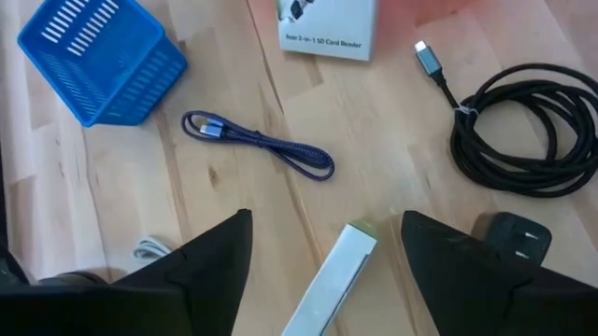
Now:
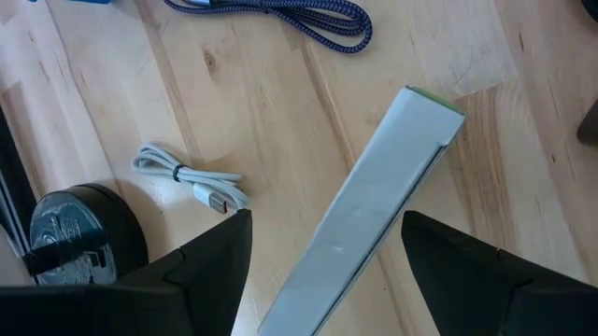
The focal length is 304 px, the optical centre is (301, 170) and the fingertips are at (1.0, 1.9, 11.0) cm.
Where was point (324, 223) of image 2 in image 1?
[307, 297]
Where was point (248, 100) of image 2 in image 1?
[240, 206]
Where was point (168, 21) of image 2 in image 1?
[183, 143]
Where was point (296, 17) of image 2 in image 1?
[282, 153]
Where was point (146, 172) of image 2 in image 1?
[142, 261]
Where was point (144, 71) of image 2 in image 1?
[156, 177]
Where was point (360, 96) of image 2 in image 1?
[325, 210]
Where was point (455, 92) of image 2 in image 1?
[390, 211]
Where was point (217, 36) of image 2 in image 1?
[220, 158]
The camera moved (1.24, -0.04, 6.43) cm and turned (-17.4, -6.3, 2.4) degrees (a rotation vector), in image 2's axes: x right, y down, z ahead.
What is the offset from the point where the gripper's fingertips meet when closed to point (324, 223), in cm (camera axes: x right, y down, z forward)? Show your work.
In image 1: (307, 297)
Lens distortion: small
Corrected for the turn = (307, 297) rotated by (17.4, 6.3, -2.4) degrees = (342, 198)
Parallax in y = 198 - 223 = -25 px
Pixels from centre = 198 - 170 = 28 px
Depth = (focal length * move down - pixels from centre * move ahead) / parallax = (304 * (-0.04) - 28 * 6.43) / (-25) = (-12.16 - 180.04) / (-25) = -192.2 / (-25) = 7.7 cm
Right of the camera = (x - centre x) * depth / focal length = (324 - 301) * 7.7 / 304 = 0.6 cm
Down from the camera = (y - centre y) * depth / focal length = (223 - 170) * 7.7 / 304 = 1.3 cm
From the fingertips = (right, down, depth) - fingertips = (0.6, 1.3, 7.7) - (1.0, 1.9, 11.0) = (-0.4, -0.6, -3.3) cm
Between the fingers? maybe
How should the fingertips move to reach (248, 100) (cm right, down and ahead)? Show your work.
In image 1: (240, 206)
Lens distortion: small
Corrected for the turn = (240, 206) rotated by (17.4, 6.3, -2.4) degrees = (274, 115)
Parallax in x = 274 - 248 = 26 px
Pixels from centre = 274 - 301 = -27 px
Depth = (focal length * move right - pixels from centre * move ahead) / parallax = (304 * 1.24 - (-27) * 6.43) / 26 = (376.96 - (-173.61)) / 26 = 550.57 / 26 = 21.2 cm
Right of the camera = (x - centre x) * depth / focal length = (248 - 301) * 21.2 / 304 = -3.7 cm
Down from the camera = (y - centre y) * depth / focal length = (100 - 170) * 21.2 / 304 = -4.9 cm
From the fingertips = (right, down, depth) - fingertips = (-3.7, -4.9, 21.2) - (1.0, 1.9, 11.0) = (-4.7, -6.8, 10.2) cm
Between the fingers? no
